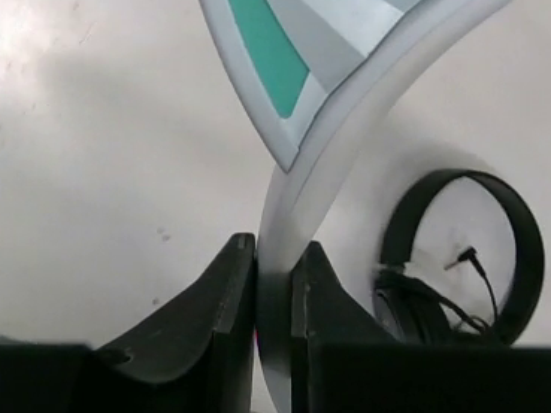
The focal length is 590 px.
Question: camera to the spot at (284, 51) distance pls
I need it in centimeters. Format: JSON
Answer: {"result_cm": 10.7}

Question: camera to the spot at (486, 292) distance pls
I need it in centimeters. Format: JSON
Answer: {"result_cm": 45.5}

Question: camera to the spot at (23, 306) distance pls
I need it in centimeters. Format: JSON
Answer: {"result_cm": 32.0}

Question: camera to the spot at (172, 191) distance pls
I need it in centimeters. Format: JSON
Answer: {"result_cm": 34.1}

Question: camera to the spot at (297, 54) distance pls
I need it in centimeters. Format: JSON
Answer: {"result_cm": 10.7}

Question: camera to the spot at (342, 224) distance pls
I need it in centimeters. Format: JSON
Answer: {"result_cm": 39.1}

